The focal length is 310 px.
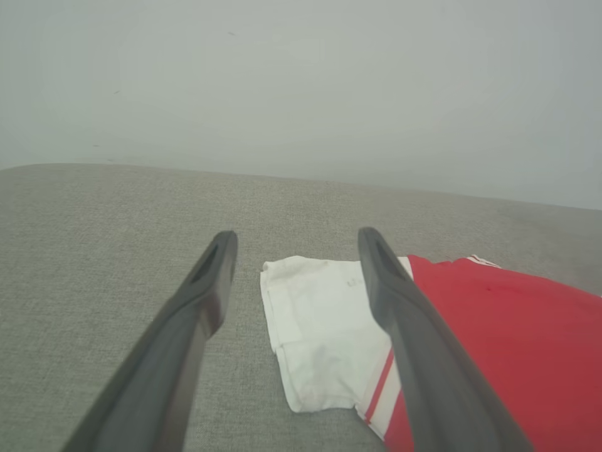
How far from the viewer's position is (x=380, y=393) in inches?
7.35

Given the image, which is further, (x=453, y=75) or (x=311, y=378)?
(x=453, y=75)

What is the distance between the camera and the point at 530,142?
619 millimetres

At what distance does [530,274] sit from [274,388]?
0.939 feet

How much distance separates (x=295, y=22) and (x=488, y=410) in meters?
0.58

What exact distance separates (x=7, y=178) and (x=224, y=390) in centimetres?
40.6

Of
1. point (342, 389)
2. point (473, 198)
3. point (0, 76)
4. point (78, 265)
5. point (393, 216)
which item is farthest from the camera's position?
point (0, 76)

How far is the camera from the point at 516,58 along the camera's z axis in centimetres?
52.2

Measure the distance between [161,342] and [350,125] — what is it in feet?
1.94

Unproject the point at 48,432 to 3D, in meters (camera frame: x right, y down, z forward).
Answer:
(-0.138, 0.113, 0.165)

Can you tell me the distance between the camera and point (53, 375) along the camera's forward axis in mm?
189

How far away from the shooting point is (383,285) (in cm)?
8.0

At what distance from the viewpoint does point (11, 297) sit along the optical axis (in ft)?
0.75

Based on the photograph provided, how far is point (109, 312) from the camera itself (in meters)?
0.23

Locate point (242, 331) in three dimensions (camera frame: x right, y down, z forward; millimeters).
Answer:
(-42, 76, 224)

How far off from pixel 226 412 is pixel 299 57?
0.53 meters

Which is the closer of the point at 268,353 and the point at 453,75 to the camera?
the point at 268,353

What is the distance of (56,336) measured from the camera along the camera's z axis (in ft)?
0.68

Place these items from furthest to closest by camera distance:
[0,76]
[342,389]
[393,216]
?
[0,76], [393,216], [342,389]

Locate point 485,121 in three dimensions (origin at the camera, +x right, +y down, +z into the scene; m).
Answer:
(0.374, -0.212, 0.592)

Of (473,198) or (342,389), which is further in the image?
(473,198)

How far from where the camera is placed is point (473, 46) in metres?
0.51

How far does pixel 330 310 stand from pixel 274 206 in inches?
6.47
